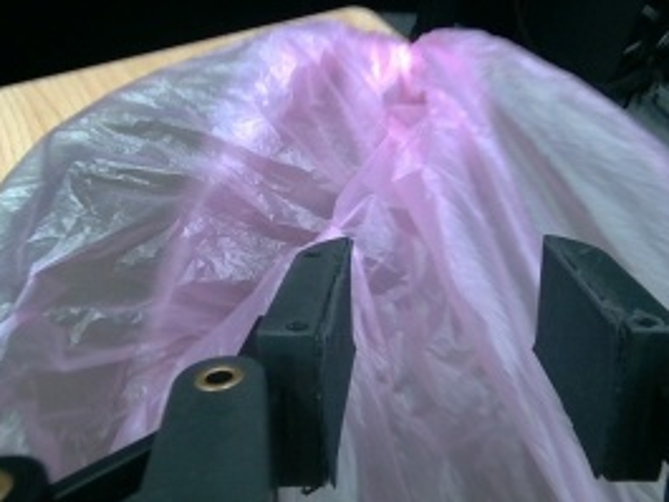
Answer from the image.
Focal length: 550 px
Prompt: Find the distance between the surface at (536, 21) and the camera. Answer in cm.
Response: Around 146.0 cm.

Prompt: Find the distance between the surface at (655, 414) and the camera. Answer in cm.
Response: Around 6.9 cm.

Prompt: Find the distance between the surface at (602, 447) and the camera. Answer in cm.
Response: Around 7.3 cm.

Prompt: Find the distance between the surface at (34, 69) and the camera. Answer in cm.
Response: Around 114.0 cm.

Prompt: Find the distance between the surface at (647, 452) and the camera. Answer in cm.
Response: Around 7.2 cm.

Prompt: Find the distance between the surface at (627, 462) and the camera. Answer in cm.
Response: Around 7.3 cm.

